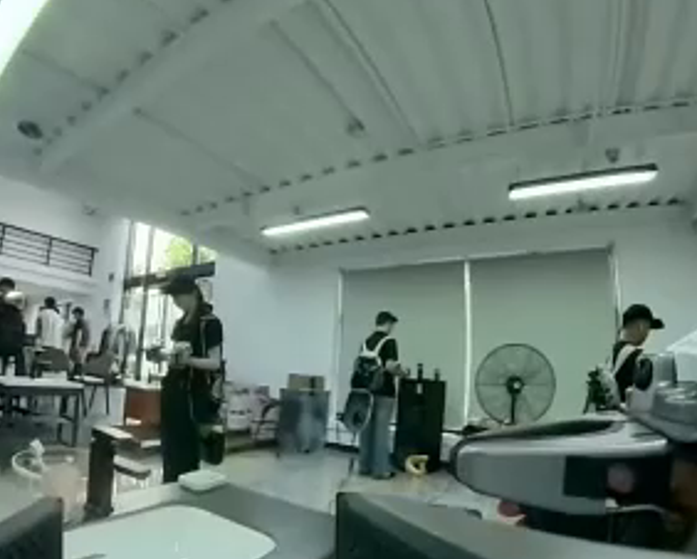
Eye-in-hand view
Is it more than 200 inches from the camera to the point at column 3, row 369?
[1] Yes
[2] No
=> 2
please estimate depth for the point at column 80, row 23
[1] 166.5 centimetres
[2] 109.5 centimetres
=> 1
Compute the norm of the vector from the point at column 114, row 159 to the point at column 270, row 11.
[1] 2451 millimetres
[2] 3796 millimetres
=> 1
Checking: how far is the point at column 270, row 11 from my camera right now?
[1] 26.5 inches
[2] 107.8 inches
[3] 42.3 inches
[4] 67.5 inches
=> 4
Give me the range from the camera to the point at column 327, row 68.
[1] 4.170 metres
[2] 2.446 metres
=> 2
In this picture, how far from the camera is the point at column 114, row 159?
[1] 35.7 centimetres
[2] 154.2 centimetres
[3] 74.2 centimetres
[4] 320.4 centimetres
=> 4
